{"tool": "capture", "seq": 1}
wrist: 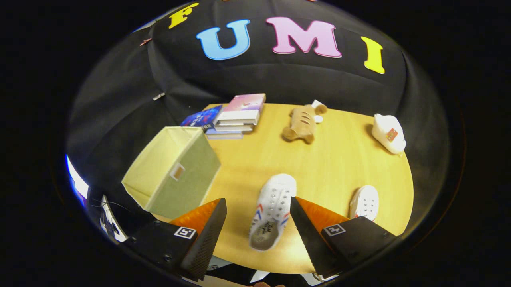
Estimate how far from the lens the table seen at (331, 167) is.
14.3 inches
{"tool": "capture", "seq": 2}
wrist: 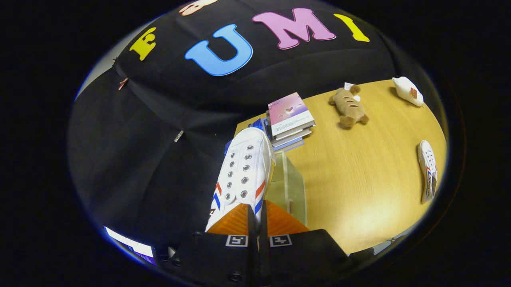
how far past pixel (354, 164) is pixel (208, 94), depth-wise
14.6 inches
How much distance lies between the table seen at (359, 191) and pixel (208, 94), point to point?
35.4 inches
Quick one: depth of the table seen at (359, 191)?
10.6 inches
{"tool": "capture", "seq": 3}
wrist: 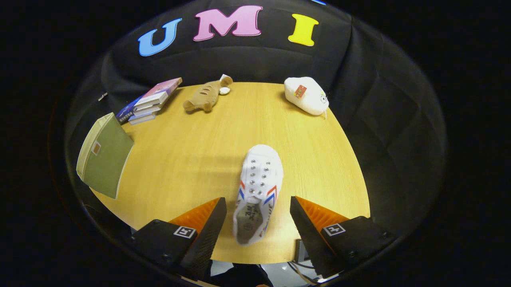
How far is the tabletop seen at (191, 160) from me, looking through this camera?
12.2 inches
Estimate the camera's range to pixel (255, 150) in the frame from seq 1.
18.5 inches
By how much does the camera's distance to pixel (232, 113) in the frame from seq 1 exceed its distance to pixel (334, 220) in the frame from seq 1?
16.6 inches
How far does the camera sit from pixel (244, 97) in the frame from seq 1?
24.3 inches
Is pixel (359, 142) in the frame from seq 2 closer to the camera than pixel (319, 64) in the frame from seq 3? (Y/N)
Y
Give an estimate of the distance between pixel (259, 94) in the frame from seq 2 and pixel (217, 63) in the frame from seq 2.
12.6 inches
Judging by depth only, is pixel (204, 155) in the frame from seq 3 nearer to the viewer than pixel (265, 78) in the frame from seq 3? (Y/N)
Y
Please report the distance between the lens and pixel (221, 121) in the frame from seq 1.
19.3 inches
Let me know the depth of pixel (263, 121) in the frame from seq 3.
16.3 inches
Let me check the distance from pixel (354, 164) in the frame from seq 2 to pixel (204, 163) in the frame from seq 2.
39.6 inches
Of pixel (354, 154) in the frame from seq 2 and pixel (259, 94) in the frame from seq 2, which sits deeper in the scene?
pixel (259, 94) in the frame from seq 2
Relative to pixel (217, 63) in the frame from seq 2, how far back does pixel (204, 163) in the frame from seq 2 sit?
19.2 inches
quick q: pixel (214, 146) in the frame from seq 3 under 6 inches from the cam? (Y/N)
N
